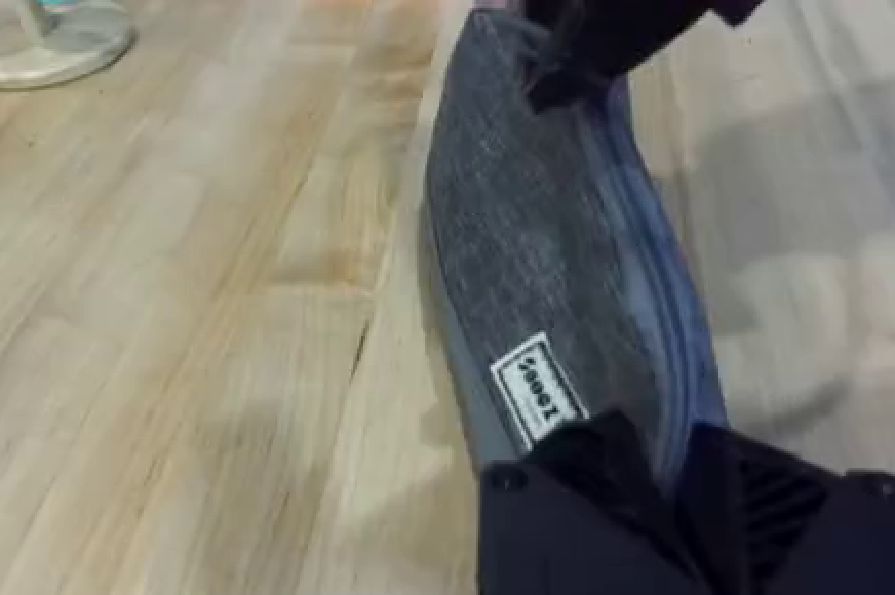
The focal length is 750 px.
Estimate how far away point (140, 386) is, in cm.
27.7
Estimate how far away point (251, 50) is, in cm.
44.4
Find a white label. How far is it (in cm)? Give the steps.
Location: (536, 386)
Edges: (503, 406), (563, 375)
Apparent size = √((563 − 503)² + (406 − 375)²) = 68 px
Physical size ≈ 2.1 cm
Distance from the camera = focal length × physical size / apparent size = 750 × 2.1 / 68 = 23.2 cm
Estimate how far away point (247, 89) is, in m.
0.414
